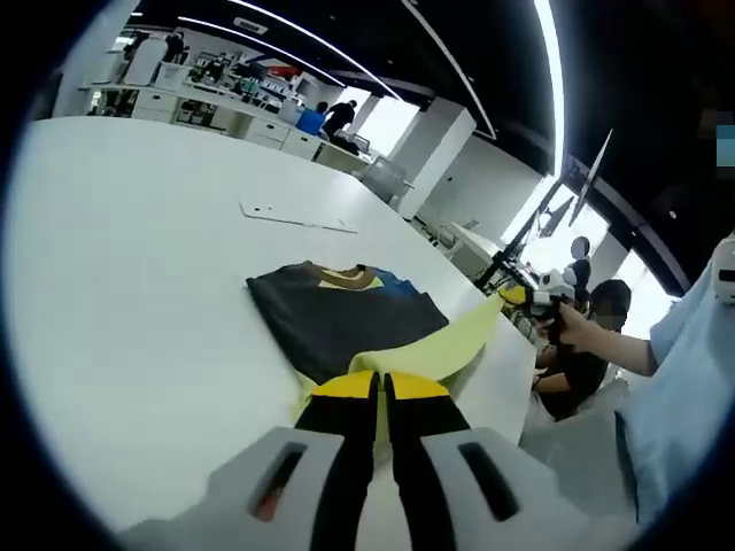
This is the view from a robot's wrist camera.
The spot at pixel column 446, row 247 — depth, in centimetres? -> It's 306.0 centimetres away.
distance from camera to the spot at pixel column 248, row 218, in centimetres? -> That's 37.4 centimetres.
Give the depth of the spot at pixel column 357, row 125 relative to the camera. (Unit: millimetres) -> About 5409 millimetres.
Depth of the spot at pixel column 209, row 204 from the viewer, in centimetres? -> The depth is 33.1 centimetres.
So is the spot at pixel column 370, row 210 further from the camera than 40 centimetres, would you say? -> yes
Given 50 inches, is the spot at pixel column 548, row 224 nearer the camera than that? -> no
